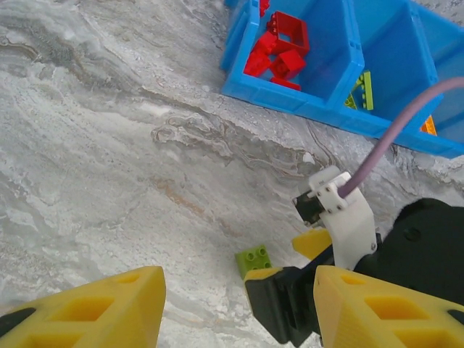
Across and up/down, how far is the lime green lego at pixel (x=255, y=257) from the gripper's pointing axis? It's 19 millimetres right and 149 millimetres down.
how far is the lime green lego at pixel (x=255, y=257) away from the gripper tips The gap is 232 millimetres.
